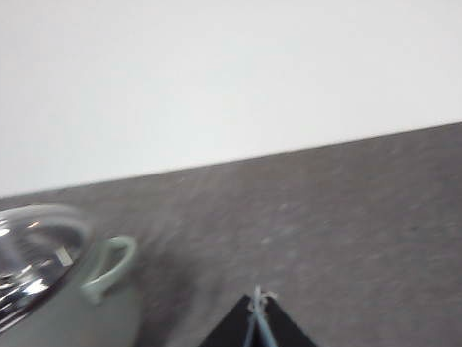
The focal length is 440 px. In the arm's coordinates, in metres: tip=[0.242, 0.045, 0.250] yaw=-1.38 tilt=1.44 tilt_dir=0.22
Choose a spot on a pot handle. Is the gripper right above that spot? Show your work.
Pot handle: pixel (107, 267)
Spot straight below the gripper: below the image
Offset right in the image ≈ -0.170 m
Offset up in the image ≈ 0.233 m
Image right, in the arm's axes = (cos(yaw), sin(yaw)) = (cos(-1.38), sin(-1.38)) = (0.190, -0.982)
Image up, in the arm's axes = (-sin(yaw), cos(yaw)) = (0.982, 0.190)
Move = offset right × image right + offset up × image up = -0.170 × (0.190, -0.982) + 0.233 × (0.982, 0.190) = (0.197, 0.211) m
New position = tip + move = (0.242, 0.045) + (0.197, 0.211) = (0.439, 0.256) m
Distance to move = √(0.197² + 0.211²) = 0.289 m
Lined up (within 0.02 m)? 0.289 ≥ 0.02, so no
